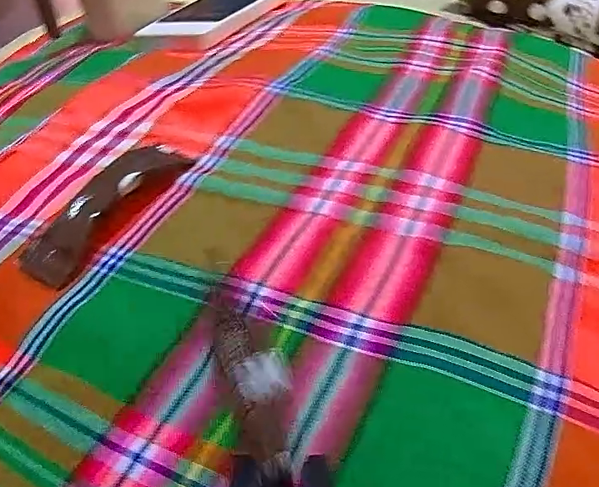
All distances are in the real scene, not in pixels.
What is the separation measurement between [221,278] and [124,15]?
12.70 inches

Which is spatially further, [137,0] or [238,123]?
[137,0]

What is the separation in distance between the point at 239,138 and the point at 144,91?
0.097 m

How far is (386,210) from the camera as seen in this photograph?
199mm

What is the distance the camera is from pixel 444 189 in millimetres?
207

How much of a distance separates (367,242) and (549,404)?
0.085 m

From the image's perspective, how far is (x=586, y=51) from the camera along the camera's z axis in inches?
22.85

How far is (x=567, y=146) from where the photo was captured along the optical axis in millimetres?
230

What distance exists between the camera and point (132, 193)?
21.7cm

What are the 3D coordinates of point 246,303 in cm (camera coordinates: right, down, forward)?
(-1.7, 2.0, 16.7)

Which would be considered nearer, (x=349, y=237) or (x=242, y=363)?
(x=242, y=363)

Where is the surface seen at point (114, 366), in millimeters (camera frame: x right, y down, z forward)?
(-58, 38, 151)

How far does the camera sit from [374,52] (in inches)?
12.33

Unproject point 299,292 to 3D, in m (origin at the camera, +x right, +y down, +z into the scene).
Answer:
(0.000, 0.016, 0.170)

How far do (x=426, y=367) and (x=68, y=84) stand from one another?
0.313m

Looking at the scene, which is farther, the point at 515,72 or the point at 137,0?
the point at 137,0

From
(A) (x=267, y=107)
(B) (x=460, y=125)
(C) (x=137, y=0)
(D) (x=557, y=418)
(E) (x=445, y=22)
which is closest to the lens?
(D) (x=557, y=418)

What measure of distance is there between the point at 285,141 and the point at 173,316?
4.39 inches

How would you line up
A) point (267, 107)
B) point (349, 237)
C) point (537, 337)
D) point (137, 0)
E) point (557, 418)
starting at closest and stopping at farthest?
point (557, 418) < point (537, 337) < point (349, 237) < point (267, 107) < point (137, 0)

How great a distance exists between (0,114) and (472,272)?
0.324 metres

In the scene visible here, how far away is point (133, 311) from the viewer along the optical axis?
0.169m

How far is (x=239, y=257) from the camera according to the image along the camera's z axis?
185mm

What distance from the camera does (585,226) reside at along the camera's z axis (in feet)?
0.608
